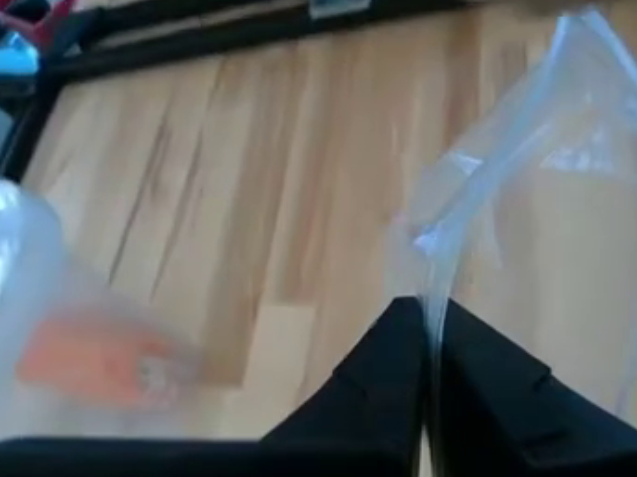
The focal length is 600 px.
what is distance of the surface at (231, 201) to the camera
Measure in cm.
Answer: 42 centimeters
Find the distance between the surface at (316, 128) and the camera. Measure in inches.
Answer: 17 inches
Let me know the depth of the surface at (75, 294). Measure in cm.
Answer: 29 centimeters
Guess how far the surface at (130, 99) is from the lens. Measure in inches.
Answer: 21 inches
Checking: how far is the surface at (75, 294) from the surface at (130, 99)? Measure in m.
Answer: 0.28 meters
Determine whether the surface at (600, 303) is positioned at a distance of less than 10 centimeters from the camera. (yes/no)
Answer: no
